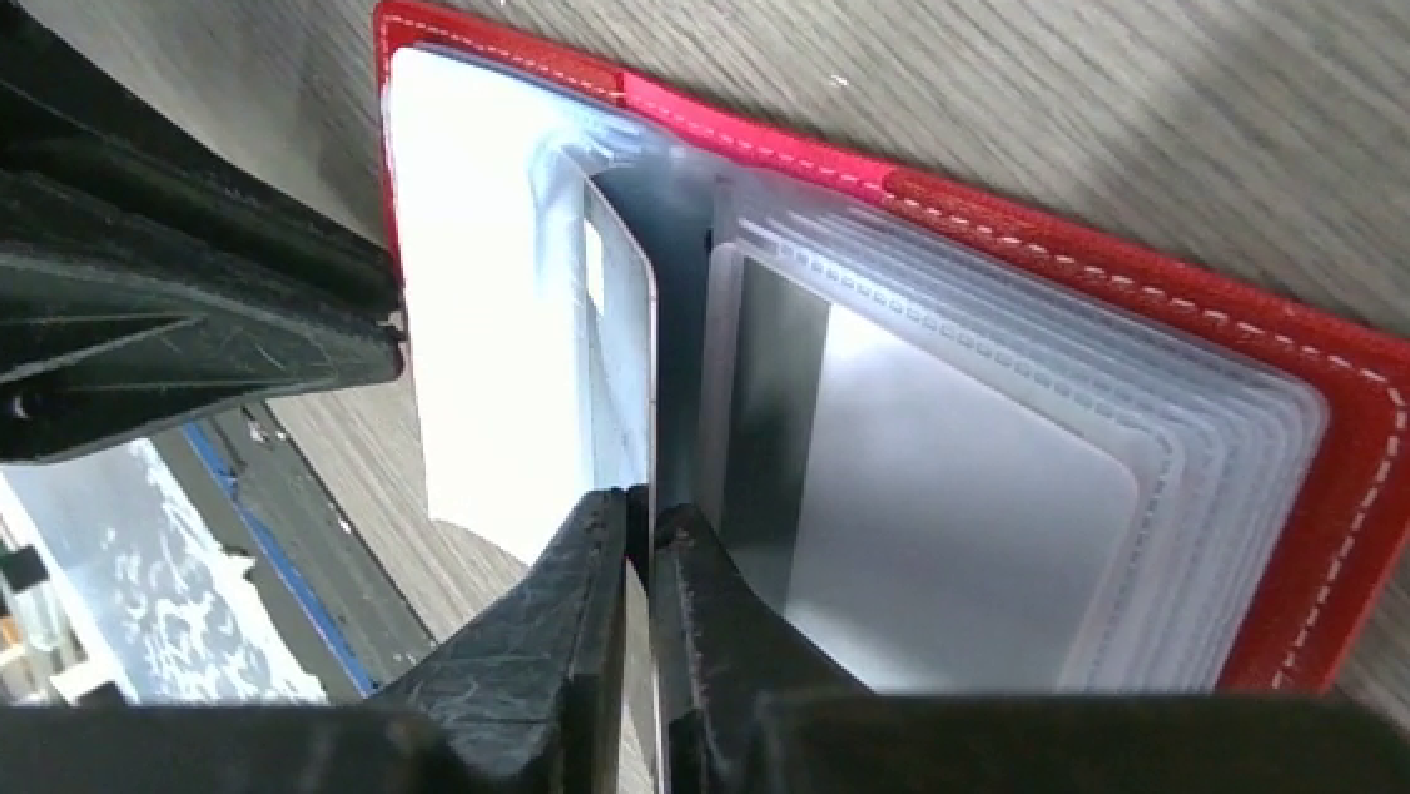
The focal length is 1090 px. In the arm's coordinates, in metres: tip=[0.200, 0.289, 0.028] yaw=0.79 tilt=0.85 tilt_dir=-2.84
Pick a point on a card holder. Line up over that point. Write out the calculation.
Card holder: pixel (1213, 291)
Where the gripper would land: (736, 465)
Error right in the picture ≈ 0.060 m
Error up in the picture ≈ 0.048 m
Picture right, in the arm's axes = (cos(yaw), sin(yaw)) = (cos(0.79), sin(0.79)) = (0.704, 0.710)
Picture up, in the arm's axes = (-sin(yaw), cos(yaw)) = (-0.710, 0.704)
Move = error right · picture right + error up · picture up = 0.060 · (0.704, 0.710) + 0.048 · (-0.710, 0.704) = (0.008, 0.076) m
Goal = tip + move = (0.200, 0.289) + (0.008, 0.076) = (0.208, 0.365) m
Length of the move = √(0.008² + 0.076²) = 0.076 m
Already lined up (within 0.02 m)? 0.076 ≥ 0.02, so no
